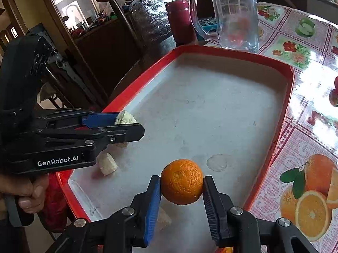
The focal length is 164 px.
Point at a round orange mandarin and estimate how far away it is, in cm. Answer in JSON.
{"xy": [182, 182], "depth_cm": 11.1}
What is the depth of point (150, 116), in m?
0.222
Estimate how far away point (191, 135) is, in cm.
18.7
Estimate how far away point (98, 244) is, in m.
0.063
